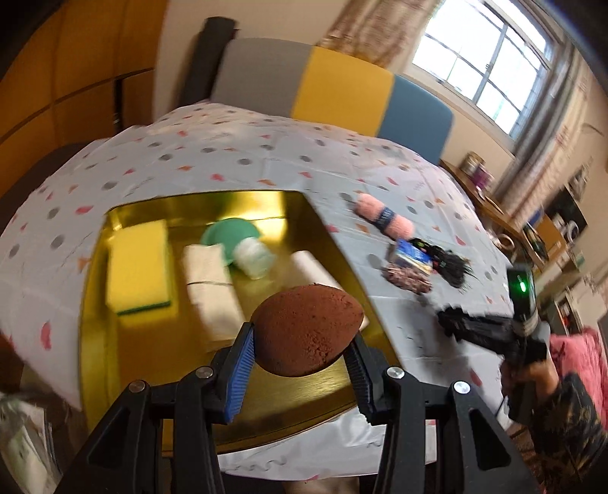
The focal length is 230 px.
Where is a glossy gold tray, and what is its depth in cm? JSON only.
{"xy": [126, 353], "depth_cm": 17.5}
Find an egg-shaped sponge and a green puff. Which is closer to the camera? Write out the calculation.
Egg-shaped sponge: pixel (305, 331), depth ≈ 10.2 cm
Green puff: pixel (230, 235), depth ≈ 25.6 cm
Comparison: 10.2 < 25.6
Closer to the camera: egg-shaped sponge
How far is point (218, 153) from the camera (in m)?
0.451
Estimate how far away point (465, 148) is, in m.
1.112
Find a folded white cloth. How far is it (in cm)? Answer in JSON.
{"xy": [211, 289], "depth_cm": 21.6}
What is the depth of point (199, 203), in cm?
28.3
